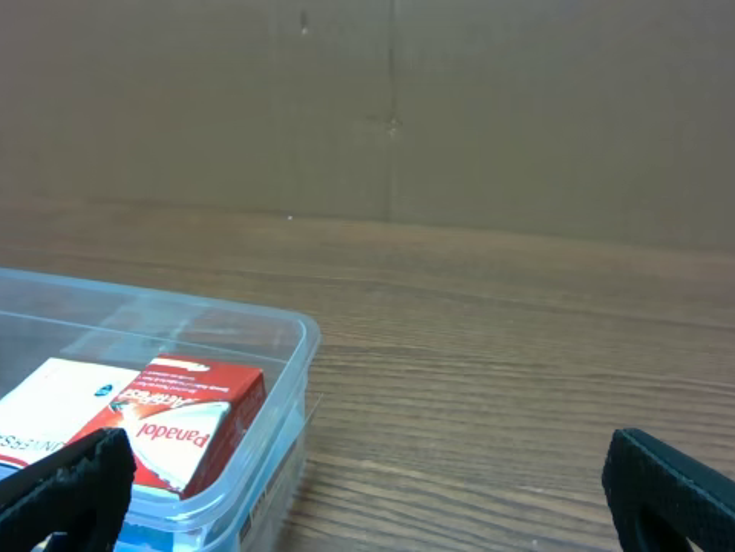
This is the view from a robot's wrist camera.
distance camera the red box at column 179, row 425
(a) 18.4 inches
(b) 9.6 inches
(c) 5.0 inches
(b)
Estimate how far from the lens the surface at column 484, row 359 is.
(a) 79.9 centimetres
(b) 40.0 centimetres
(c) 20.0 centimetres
(b)
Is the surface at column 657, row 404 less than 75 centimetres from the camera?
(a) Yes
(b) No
(a)
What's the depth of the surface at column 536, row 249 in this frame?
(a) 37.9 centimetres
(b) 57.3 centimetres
(b)
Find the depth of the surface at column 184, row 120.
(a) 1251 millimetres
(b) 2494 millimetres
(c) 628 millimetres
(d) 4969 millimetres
(c)
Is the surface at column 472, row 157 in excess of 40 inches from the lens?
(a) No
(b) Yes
(a)
